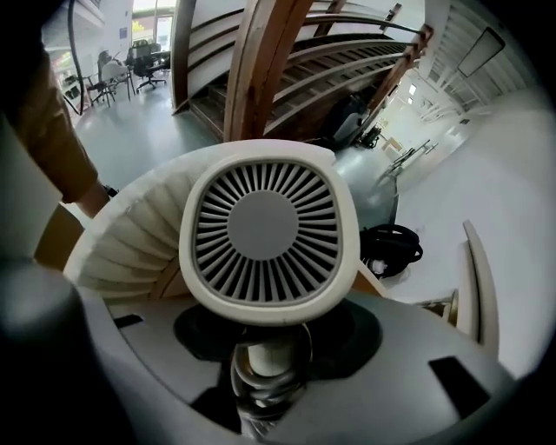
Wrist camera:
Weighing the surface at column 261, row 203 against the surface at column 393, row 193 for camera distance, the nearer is the surface at column 261, row 203.
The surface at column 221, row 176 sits 7.4 cm from the camera.
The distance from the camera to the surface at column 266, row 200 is 6.9 cm.
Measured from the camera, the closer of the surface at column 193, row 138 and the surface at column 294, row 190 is the surface at column 294, row 190.
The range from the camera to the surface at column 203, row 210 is 7.3 cm.
